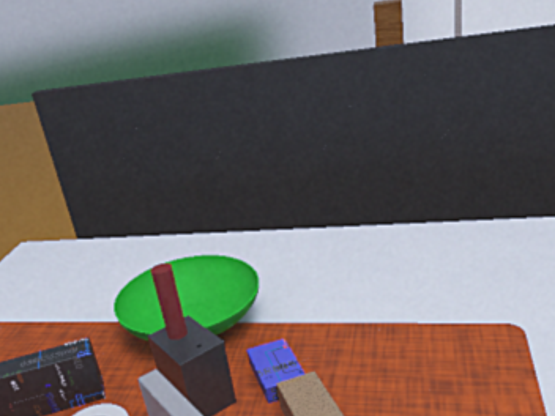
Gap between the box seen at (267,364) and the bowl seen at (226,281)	0.03 meters
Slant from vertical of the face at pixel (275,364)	90°
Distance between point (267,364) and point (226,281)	0.17 meters
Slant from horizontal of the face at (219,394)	90°
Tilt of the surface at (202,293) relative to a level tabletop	29°
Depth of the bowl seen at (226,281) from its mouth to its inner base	0.04 meters
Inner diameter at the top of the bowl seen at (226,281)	0.15 meters
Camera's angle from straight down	66°
